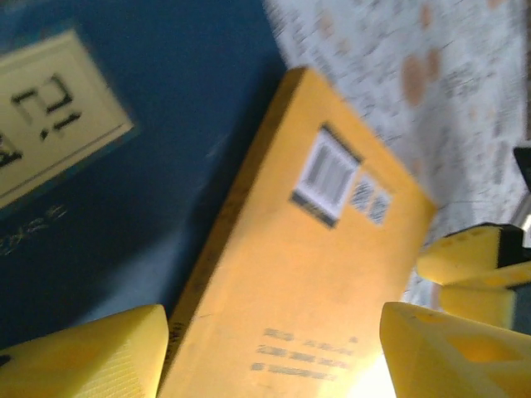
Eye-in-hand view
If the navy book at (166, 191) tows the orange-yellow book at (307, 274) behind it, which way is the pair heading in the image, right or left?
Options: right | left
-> left
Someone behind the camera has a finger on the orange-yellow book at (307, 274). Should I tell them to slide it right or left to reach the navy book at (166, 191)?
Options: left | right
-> left
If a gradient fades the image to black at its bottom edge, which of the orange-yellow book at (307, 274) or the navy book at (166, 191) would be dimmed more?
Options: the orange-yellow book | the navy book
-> the orange-yellow book
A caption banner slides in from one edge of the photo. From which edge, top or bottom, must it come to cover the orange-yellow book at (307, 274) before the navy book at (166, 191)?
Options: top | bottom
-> bottom
